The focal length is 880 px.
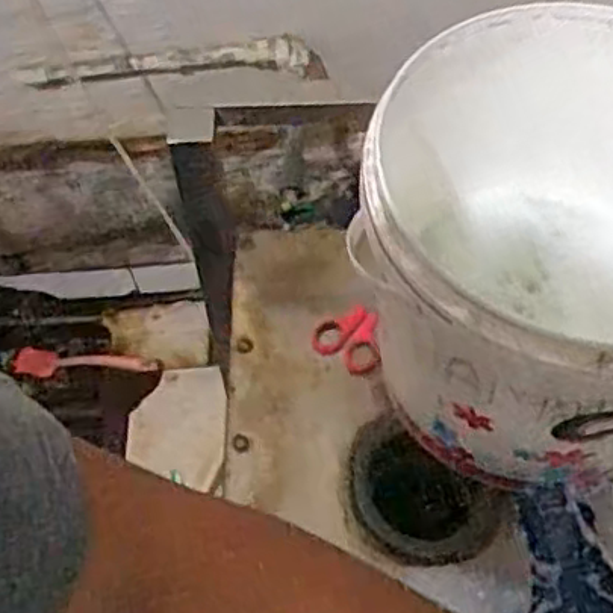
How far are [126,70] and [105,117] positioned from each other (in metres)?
0.103

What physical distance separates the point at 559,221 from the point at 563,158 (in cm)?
7.8

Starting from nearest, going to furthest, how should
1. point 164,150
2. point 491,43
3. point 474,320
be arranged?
point 474,320 < point 491,43 < point 164,150

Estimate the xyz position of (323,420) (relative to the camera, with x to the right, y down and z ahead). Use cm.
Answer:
(1.6, 10.4, 84.5)

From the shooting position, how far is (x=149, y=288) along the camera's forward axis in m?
1.643

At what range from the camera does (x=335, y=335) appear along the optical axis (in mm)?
861

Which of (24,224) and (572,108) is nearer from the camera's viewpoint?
(572,108)

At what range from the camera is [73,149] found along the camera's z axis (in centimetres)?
133.9

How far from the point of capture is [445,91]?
748 mm

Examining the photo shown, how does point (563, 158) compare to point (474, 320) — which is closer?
point (474, 320)

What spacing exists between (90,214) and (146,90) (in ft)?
0.979

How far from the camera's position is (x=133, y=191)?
141.3 cm

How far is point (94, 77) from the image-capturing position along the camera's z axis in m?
1.217

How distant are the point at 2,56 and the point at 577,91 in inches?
32.39

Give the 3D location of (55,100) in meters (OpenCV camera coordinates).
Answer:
(-0.365, -0.299, 1.253)

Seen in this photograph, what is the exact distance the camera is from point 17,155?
1.345 metres

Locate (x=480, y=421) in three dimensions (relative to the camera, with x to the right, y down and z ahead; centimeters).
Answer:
(13.4, 8.6, 68.7)

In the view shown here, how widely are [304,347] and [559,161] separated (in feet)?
0.985

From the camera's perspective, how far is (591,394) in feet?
1.896

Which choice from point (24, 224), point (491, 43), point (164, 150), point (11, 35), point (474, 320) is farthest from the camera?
point (24, 224)

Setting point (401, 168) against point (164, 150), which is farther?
point (164, 150)

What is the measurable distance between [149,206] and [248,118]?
2.312 ft

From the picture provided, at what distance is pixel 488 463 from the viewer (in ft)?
2.404
